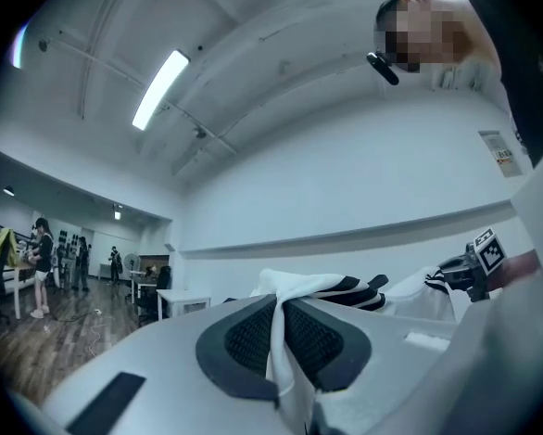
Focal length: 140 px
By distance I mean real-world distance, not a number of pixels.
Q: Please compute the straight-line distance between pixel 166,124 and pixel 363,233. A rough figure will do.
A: 3.2 m
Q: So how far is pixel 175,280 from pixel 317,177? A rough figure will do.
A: 3.2 m
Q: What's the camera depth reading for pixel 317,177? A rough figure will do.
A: 1.3 m
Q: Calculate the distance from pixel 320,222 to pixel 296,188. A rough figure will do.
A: 0.4 m
